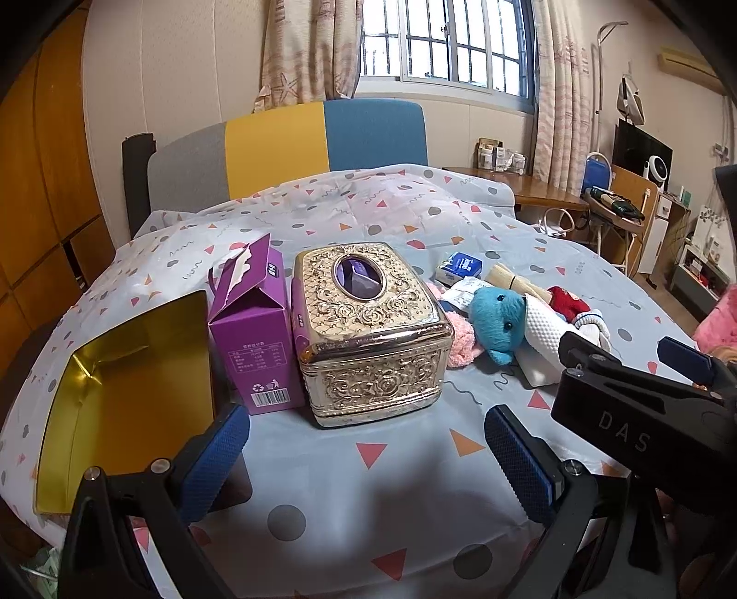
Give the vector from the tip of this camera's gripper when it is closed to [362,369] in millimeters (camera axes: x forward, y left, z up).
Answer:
(76, 2, 0)

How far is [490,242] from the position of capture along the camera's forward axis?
1.774 ft

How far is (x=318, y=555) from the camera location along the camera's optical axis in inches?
6.11

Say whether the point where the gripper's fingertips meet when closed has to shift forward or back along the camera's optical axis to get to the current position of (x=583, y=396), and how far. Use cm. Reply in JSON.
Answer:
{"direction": "back", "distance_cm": 5.5}

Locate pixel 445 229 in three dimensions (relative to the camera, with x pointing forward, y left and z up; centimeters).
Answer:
(54.0, -16.2, 18.9)

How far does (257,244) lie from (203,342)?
0.19 metres

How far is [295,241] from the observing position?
613 millimetres

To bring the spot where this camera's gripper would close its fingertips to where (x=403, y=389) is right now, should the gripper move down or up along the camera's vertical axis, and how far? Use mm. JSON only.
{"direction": "down", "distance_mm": 21}

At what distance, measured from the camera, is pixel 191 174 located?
0.83 metres

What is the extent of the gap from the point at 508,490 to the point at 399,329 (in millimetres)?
167

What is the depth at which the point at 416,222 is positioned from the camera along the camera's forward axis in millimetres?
578

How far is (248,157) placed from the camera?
2.762 feet

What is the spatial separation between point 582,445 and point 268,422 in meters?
0.32

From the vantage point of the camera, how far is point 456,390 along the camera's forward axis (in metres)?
0.27

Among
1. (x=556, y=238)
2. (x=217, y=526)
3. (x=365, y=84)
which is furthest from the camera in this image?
(x=365, y=84)

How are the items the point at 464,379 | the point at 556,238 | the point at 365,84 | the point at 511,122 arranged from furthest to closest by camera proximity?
the point at 511,122, the point at 365,84, the point at 556,238, the point at 464,379

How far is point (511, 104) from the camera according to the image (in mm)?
1083

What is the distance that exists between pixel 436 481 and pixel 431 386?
85mm

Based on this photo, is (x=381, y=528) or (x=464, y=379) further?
(x=464, y=379)

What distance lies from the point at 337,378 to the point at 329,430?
0.232ft

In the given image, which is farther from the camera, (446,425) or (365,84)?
(365,84)

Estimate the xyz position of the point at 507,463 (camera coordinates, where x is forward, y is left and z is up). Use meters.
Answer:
(0.084, -0.051, -0.051)

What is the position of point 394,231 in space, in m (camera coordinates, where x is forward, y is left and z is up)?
(0.588, -0.061, 0.195)

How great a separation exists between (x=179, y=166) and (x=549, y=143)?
174.6 centimetres

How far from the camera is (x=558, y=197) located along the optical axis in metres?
0.90

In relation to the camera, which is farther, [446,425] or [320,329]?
[446,425]

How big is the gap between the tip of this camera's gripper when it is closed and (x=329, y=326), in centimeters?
8.5
